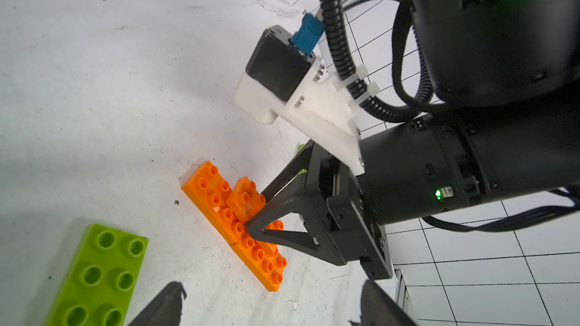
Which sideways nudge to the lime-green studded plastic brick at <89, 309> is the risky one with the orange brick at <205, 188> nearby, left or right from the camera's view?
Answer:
right
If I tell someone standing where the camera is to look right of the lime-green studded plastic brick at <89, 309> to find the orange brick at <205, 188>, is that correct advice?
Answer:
yes
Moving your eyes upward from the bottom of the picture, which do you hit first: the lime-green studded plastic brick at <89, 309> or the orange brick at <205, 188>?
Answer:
the lime-green studded plastic brick
